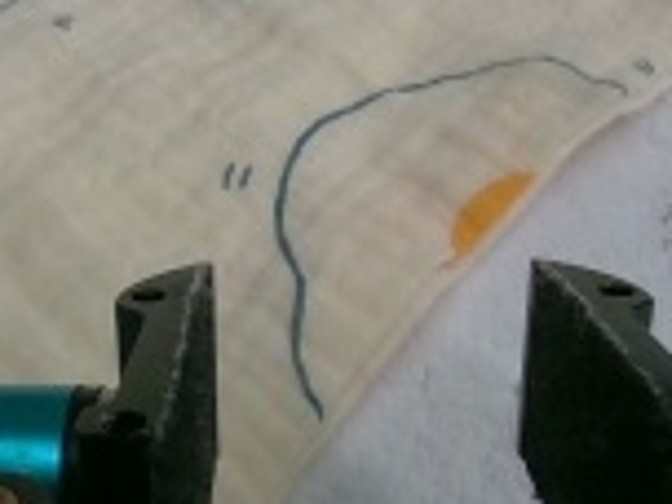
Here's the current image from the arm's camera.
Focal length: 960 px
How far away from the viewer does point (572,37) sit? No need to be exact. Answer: I'd estimate 19cm.
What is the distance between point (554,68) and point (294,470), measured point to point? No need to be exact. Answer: About 9cm.
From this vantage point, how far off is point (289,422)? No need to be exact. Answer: Looks like 13cm.
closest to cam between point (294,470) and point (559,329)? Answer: Going with point (559,329).
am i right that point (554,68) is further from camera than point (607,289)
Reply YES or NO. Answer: YES.
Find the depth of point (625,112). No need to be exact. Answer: The depth is 18cm.
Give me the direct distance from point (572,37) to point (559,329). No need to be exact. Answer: Roughly 10cm in a straight line.
